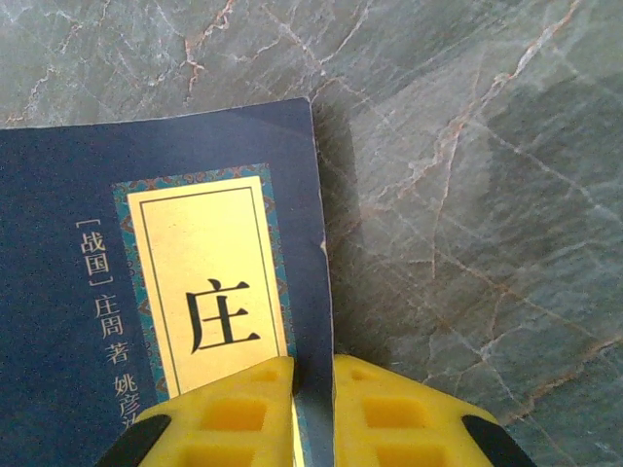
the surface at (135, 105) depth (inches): 4.8
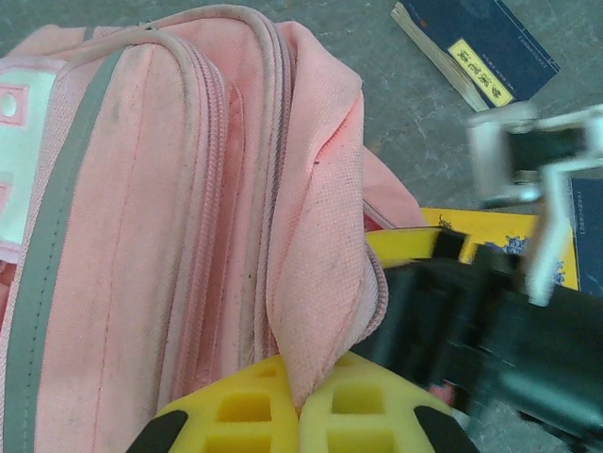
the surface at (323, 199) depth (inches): 3.4
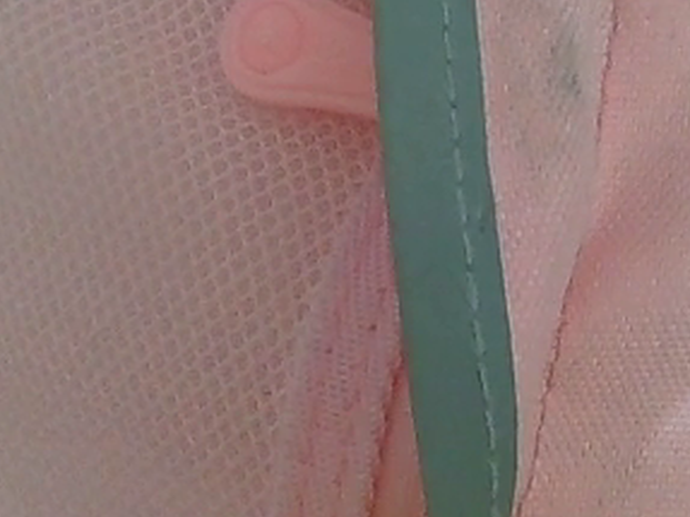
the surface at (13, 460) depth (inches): 5.1
